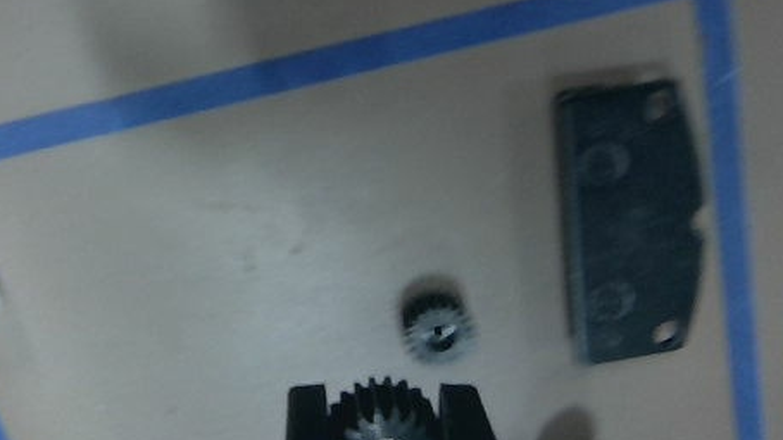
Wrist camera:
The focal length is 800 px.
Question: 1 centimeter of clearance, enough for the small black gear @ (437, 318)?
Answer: No.

